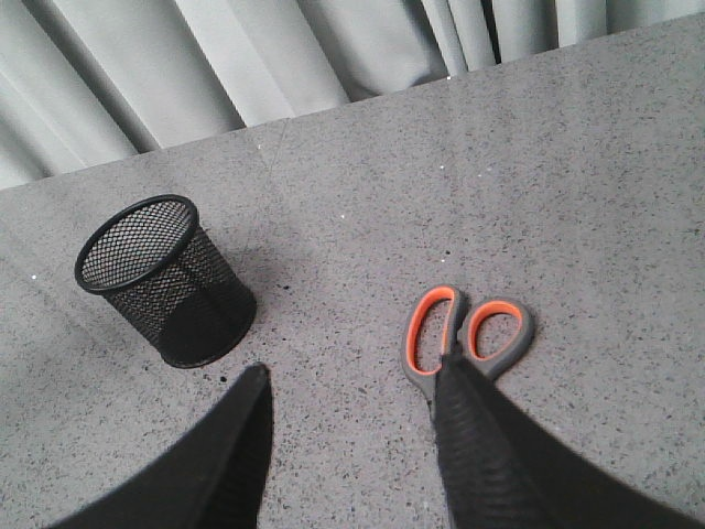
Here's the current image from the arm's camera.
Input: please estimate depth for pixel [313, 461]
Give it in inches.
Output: Roughly 12.4 inches
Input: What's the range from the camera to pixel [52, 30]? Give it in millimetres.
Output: Roughly 600 millimetres
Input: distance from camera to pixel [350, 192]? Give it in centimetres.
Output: Roughly 48.8 centimetres
